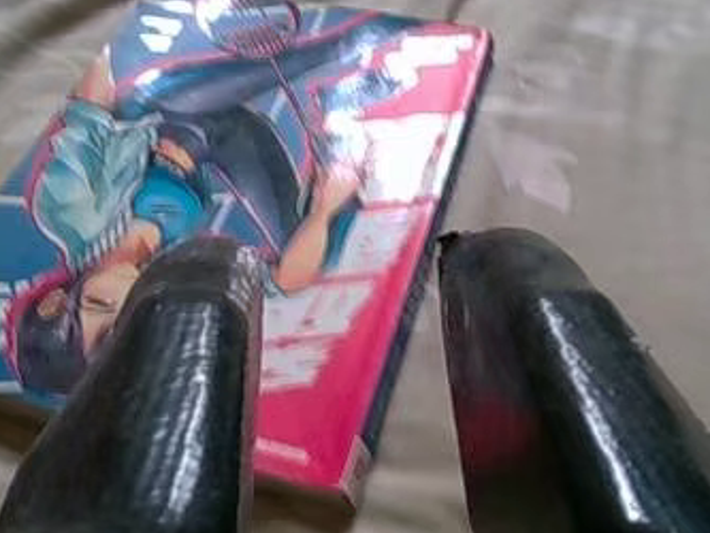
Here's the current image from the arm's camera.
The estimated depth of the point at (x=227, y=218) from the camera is 30 cm.
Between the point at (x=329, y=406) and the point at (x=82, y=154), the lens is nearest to the point at (x=329, y=406).
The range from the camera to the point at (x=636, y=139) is 33 cm.
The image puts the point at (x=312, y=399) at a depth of 25 cm.
